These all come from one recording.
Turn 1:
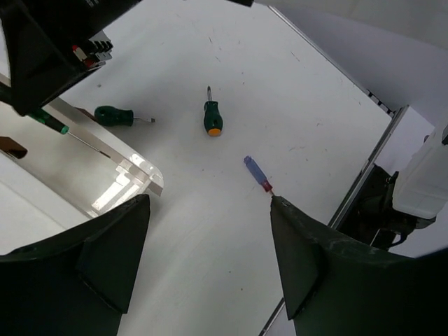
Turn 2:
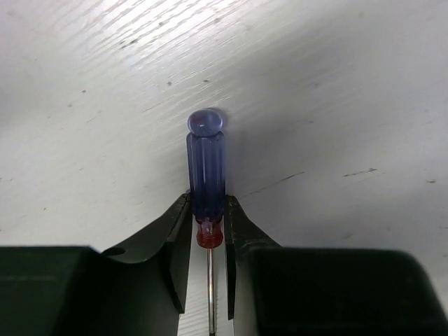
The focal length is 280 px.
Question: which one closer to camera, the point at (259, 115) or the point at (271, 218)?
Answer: When the point at (259, 115) and the point at (271, 218) are compared by distance to the camera, the closer is the point at (259, 115).

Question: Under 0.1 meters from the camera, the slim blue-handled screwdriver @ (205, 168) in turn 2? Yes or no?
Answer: No

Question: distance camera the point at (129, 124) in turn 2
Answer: The camera is separated from the point at (129, 124) in turn 2 by 0.133 meters.

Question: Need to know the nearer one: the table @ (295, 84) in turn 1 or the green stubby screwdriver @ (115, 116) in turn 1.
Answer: The nearer to the camera, of the table @ (295, 84) in turn 1 and the green stubby screwdriver @ (115, 116) in turn 1, is the green stubby screwdriver.

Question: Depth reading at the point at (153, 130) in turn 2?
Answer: The point at (153, 130) in turn 2 lies at roughly 0.134 meters from the camera.

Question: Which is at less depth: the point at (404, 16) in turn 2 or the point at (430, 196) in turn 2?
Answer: When the point at (404, 16) in turn 2 and the point at (430, 196) in turn 2 are compared by distance to the camera, the closer is the point at (404, 16) in turn 2.

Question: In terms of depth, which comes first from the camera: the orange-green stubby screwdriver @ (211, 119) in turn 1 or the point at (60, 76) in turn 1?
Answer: Of the orange-green stubby screwdriver @ (211, 119) in turn 1 and the point at (60, 76) in turn 1, the camera is closer to the point at (60, 76) in turn 1.

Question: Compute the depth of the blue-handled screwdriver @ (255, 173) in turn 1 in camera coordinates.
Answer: The camera sees the blue-handled screwdriver @ (255, 173) in turn 1 at a depth of 0.501 meters.

